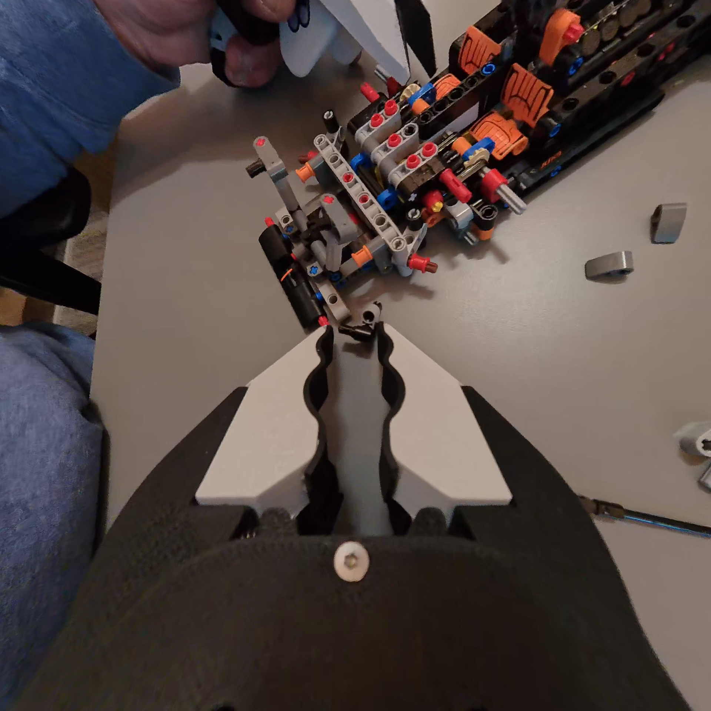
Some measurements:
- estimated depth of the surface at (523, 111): 130 millimeters.
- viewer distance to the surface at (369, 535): 138 millimeters.
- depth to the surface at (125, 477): 188 millimeters.
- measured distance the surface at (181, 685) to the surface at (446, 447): 61 millimeters.
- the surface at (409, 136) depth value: 133 millimeters.
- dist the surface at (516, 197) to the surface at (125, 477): 262 millimeters.
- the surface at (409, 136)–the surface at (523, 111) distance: 50 millimeters.
